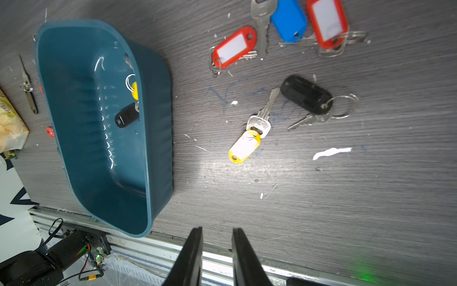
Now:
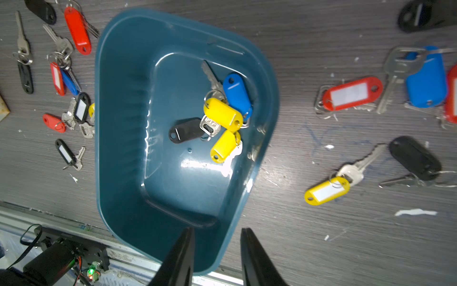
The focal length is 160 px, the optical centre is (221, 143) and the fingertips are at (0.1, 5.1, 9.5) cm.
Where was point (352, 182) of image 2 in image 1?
[262, 133]
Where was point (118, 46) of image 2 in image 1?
[52, 57]
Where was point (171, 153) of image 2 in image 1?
[123, 138]
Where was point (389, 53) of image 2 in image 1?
[251, 1]
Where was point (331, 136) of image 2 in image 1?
[232, 92]
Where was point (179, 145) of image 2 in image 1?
[126, 129]
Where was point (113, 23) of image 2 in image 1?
[37, 41]
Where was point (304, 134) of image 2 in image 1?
[211, 96]
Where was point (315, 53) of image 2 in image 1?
[198, 21]
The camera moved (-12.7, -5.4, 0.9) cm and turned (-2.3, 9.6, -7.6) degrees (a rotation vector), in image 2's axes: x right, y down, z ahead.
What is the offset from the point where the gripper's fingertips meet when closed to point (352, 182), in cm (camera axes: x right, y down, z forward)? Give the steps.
In image 1: (262, 133)
Lens distortion: small
With the camera's turn undone = (262, 133) rotated by (2.3, -9.6, 7.6) degrees = (236, 131)
Shift in x = 236 - 352 = -116 px
Pixels from centre = 236 - 221 = 15 px
Depth = (focal length * move right - pixels from centre * move ahead) / shift = (160 * (-12.7) - 15 * 0.9) / (-116) = (-2032 - 13.5) / (-116) = -2045.5 / (-116) = 17.6 cm
Right of the camera ~ 14.4 cm
Down from the camera ~ 4.0 cm
From the fingertips = (right, down, depth) - fingertips = (14.4, 4.0, 17.6) - (0.1, 5.1, 9.5) = (14.3, -1.1, 8.1) cm
Between the fingers? no
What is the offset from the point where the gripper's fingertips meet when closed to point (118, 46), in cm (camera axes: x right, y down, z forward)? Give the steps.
In image 1: (52, 57)
Lens distortion: small
With the camera's turn undone = (52, 57) rotated by (2.3, -9.6, 7.6) degrees = (-6, -2)
Shift in x = -6 - 118 = -124 px
Pixels from centre = -6 - 221 = -227 px
Depth = (focal length * move right - pixels from centre * move ahead) / shift = (160 * (-12.7) - (-227) * 0.9) / (-124) = (-2032 - (-204.3)) / (-124) = -1827.7 / (-124) = 14.7 cm
Right of the camera ~ -9.5 cm
Down from the camera ~ -8.3 cm
From the fingertips = (right, down, depth) - fingertips = (-9.5, -8.3, 14.7) - (0.1, 5.1, 9.5) = (-9.6, -13.4, 5.2) cm
Between the fingers? no
